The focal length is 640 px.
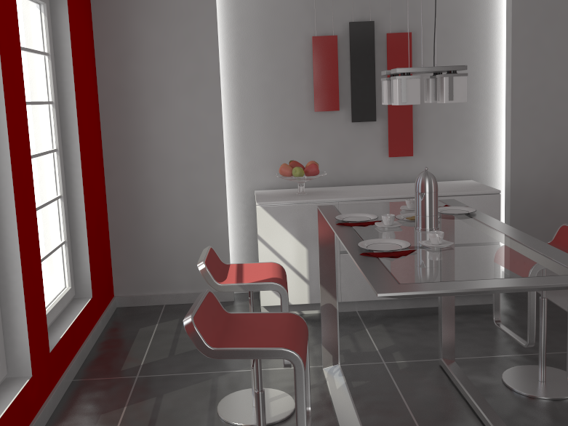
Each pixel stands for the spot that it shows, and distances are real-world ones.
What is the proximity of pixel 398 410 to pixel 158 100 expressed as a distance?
9.59 feet

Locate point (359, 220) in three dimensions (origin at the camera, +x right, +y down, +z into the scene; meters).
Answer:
(0.38, 0.04, 3.24)

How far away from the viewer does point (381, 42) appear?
5210 mm

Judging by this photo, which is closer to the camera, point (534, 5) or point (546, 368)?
point (546, 368)

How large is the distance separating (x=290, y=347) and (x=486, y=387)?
174cm

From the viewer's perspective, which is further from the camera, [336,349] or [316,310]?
[316,310]

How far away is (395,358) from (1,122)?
104 inches

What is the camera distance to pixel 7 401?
2971 mm

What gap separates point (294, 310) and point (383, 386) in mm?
1342

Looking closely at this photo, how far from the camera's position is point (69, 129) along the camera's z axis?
4301mm

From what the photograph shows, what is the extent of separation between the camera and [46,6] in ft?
13.3

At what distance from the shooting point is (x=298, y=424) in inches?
93.5

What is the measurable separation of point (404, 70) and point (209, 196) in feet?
8.90

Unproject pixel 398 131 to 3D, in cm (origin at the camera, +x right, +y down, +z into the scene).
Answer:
(94, -67, 529)

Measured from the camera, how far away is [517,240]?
2.71 m

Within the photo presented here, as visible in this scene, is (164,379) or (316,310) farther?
(316,310)

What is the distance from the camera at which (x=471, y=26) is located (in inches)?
206

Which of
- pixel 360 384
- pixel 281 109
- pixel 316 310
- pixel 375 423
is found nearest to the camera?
pixel 375 423

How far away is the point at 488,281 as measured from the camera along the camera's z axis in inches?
84.8

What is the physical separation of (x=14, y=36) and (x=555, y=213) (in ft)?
14.0

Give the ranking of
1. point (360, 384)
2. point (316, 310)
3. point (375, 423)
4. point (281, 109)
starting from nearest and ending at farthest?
point (375, 423), point (360, 384), point (316, 310), point (281, 109)

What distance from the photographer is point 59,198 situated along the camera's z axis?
4.21 metres

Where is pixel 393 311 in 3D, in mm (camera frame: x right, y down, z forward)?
(818, 738, 4898)
